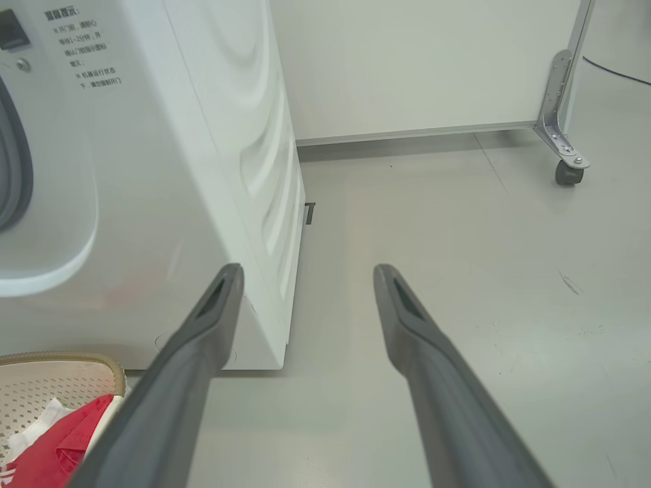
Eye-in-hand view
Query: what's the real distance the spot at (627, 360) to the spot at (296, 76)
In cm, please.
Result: 79.9 cm
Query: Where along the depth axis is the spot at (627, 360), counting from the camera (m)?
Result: 0.477 m from the camera.
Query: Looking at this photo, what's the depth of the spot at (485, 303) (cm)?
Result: Close to 57.1 cm.
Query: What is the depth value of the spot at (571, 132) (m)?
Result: Somewhere near 0.952 m.
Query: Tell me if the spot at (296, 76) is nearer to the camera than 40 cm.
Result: no
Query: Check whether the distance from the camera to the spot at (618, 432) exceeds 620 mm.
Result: no
